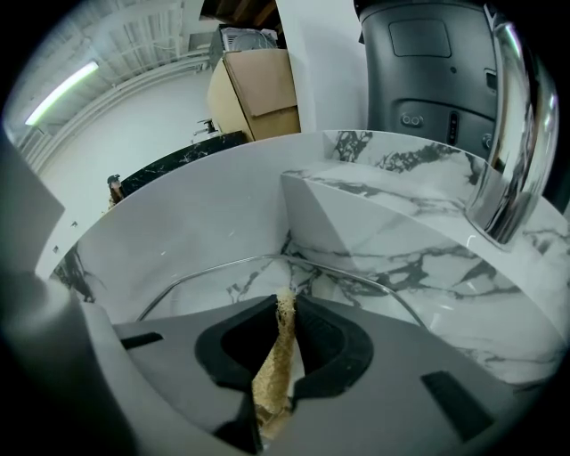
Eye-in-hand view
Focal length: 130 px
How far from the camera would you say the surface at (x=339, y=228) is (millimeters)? It's about 118 mm away.
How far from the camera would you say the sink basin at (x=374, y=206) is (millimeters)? It's about 80 mm away.
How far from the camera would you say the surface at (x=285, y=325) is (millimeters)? It's about 94 mm away.
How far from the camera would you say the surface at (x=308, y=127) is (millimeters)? It's about 448 mm away.
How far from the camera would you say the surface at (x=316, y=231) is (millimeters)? It's about 152 mm away.
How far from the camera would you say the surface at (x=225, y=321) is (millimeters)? It's about 62 mm away.
